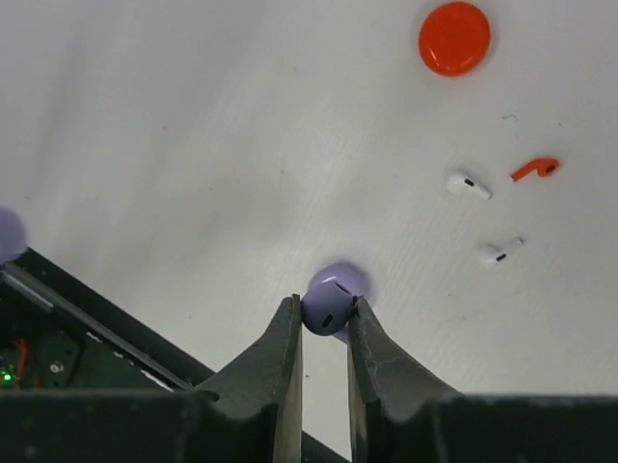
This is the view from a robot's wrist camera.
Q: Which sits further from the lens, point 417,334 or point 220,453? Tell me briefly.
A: Point 417,334, I'd say.
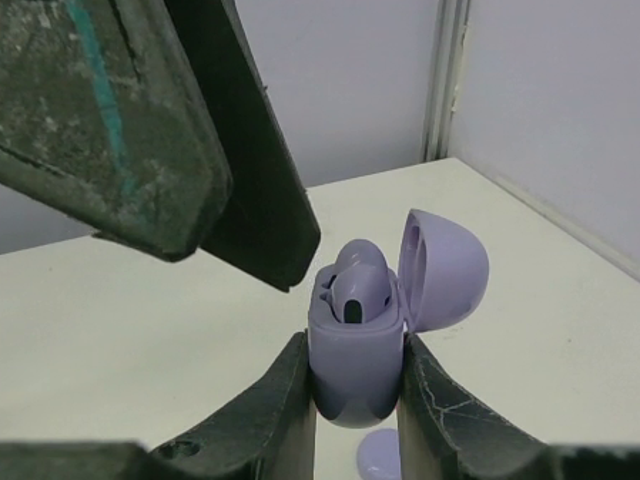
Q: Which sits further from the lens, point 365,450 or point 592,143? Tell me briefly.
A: Point 592,143, I'd say.
